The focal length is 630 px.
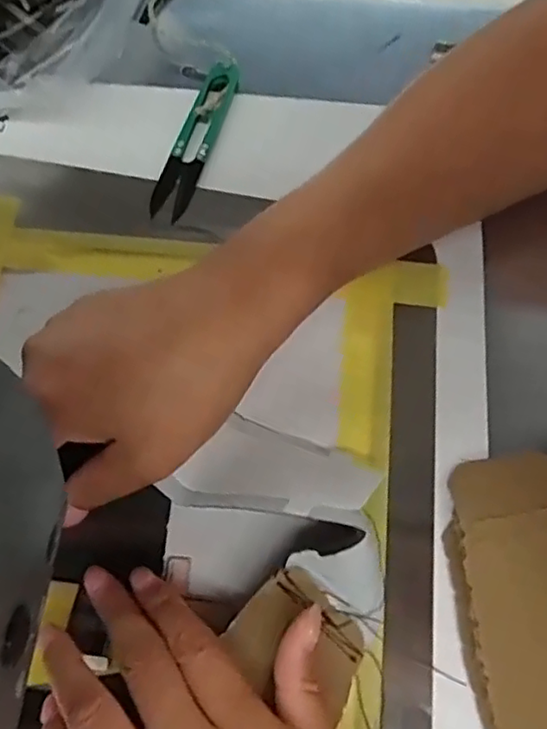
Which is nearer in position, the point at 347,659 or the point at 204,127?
the point at 347,659

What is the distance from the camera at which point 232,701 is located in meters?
0.219

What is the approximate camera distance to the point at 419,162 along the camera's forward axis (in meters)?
0.264

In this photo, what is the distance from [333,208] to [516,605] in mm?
179

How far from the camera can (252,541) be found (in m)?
0.287

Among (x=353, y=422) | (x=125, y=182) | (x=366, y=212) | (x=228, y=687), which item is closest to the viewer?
(x=228, y=687)

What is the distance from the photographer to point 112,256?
13.20 inches

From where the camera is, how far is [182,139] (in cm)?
35.3

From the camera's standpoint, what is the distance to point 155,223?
34.2 cm

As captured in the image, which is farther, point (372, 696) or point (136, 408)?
point (372, 696)

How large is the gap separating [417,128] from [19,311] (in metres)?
0.218

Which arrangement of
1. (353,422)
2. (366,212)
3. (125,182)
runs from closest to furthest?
(366,212)
(353,422)
(125,182)

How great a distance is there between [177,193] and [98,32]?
0.116m

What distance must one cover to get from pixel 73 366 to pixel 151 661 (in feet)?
0.370

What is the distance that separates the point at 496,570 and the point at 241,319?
151 mm

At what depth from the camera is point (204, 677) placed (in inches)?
8.90

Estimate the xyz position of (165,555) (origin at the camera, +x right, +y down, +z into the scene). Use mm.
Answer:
(-49, 85, 282)

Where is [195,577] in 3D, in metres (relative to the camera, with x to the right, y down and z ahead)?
(-0.035, 0.094, 0.281)

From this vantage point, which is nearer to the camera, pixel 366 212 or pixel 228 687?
pixel 228 687

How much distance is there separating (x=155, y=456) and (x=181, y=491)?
0.037m

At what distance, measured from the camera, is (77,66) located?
36.7 cm

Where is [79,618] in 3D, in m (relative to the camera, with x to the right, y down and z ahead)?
(-0.082, 0.107, 0.265)

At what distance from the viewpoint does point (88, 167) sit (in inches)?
13.97
